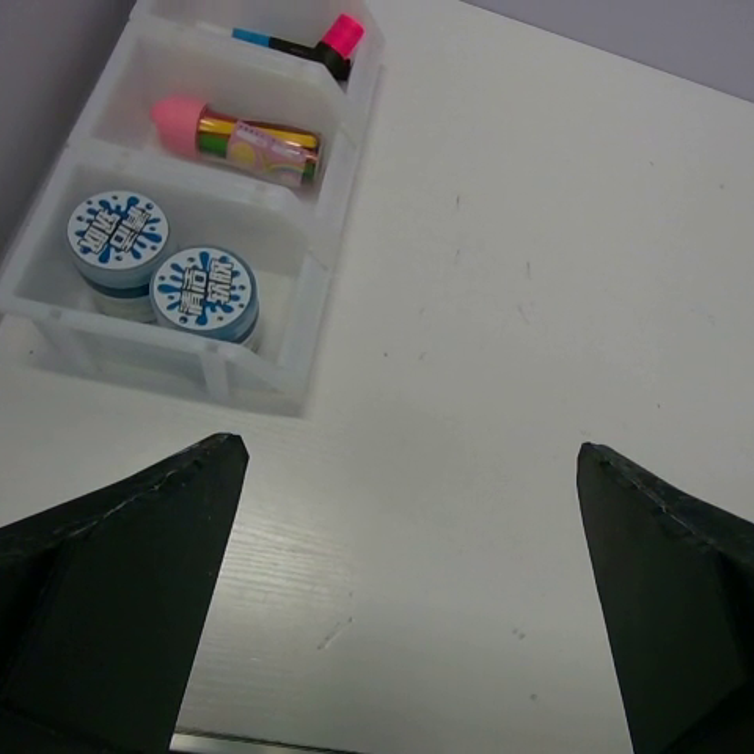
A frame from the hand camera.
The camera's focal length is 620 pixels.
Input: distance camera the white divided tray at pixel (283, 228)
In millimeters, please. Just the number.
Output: 424
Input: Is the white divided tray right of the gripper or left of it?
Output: left
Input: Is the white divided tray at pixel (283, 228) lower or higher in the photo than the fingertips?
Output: higher
